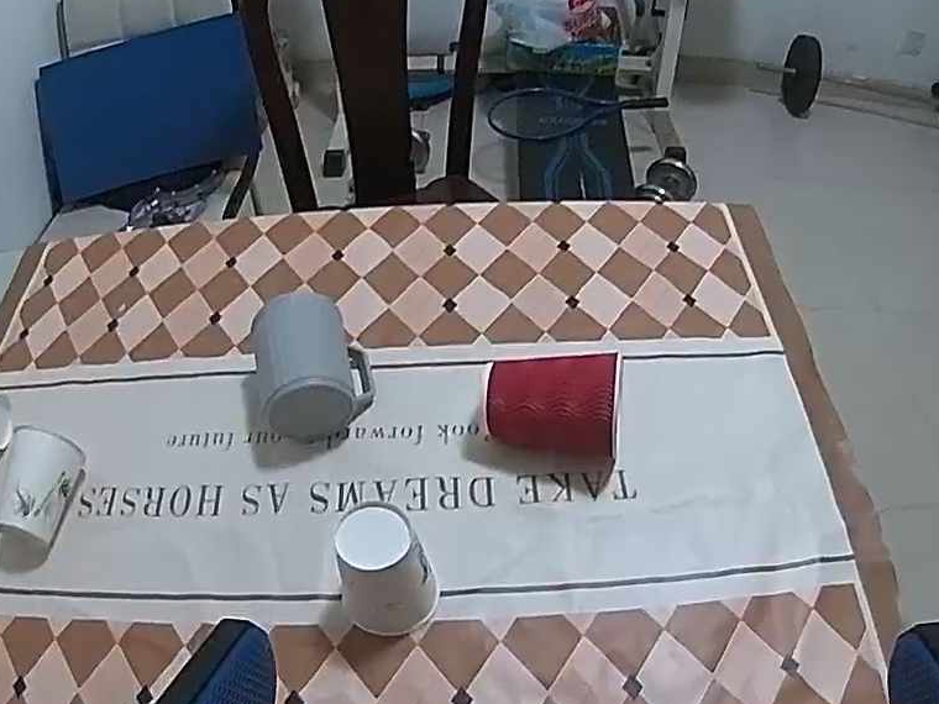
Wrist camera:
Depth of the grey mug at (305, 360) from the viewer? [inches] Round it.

22

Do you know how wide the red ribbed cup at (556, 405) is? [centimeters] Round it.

10

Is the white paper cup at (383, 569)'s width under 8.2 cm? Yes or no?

Yes.

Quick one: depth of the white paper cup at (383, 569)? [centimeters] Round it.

45

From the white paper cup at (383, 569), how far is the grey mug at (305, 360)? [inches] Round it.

8

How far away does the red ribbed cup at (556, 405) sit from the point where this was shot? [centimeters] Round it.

57

